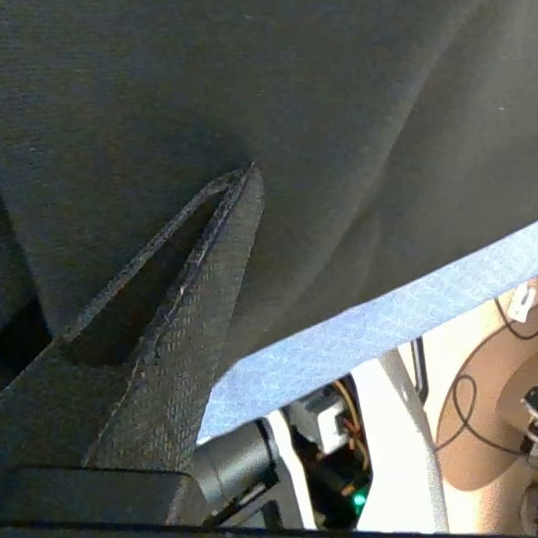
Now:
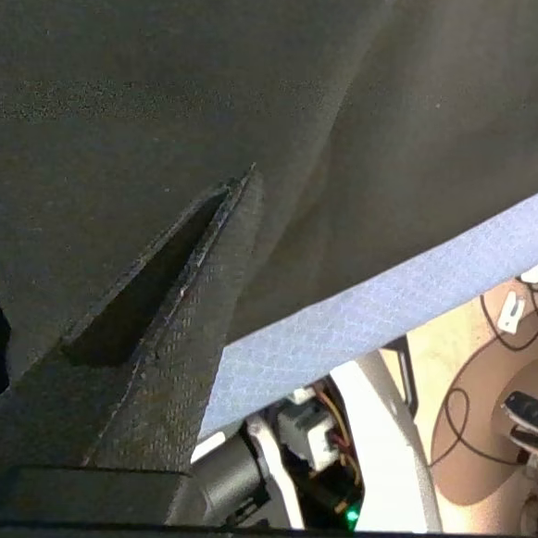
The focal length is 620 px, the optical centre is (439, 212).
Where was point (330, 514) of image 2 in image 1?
[336, 496]
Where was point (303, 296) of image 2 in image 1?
[352, 301]
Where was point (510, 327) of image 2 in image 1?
[520, 316]
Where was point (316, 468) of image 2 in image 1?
[324, 450]
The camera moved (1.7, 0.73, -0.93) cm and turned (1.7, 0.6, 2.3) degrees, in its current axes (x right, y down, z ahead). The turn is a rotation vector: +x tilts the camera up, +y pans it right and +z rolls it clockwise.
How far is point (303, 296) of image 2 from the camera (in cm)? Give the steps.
In image 1: (352, 301)
Lens distortion: small
Without the rotation = (352, 301) rotated by (-1.7, -0.6, -2.3) degrees = (349, 324)
Disparity in x = 349 - 303 = 46 px
Pixels from centre = 349 - 439 = -90 px
Depth = (focal length * move right - pixels from centre * move ahead) / disparity = (620 * 1.7 - (-90) * (-0.93)) / 46 = (1054 - 83.7) / 46 = 970.3 / 46 = 21.1 cm
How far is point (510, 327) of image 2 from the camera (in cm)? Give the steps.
In image 1: (520, 316)
Lens distortion: small
Without the rotation = (520, 316) rotated by (-1.7, -0.6, -2.3) degrees = (518, 332)
Disparity in x = 518 - 510 = 8 px, too small to triangulate
Depth: about 127.6 cm
